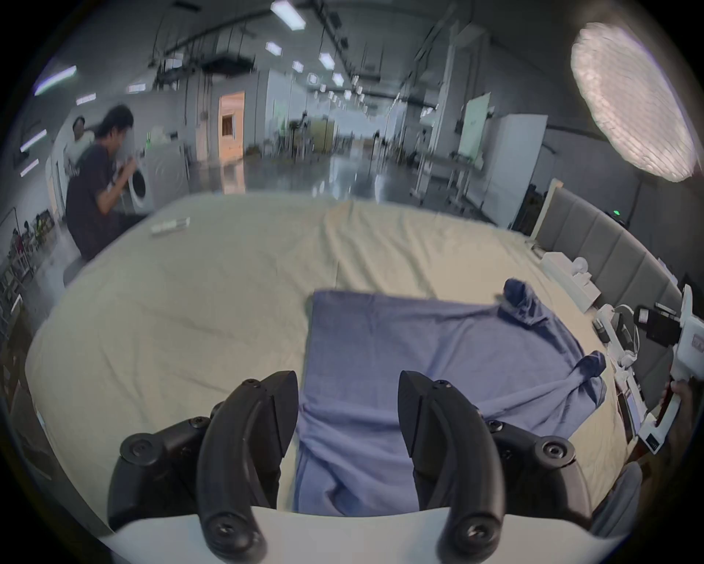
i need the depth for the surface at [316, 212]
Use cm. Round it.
Approximately 67 centimeters

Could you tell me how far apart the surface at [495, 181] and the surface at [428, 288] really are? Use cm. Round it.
Approximately 347 centimeters

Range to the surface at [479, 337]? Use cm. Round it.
Approximately 33 centimeters

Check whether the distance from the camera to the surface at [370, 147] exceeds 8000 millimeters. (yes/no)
No

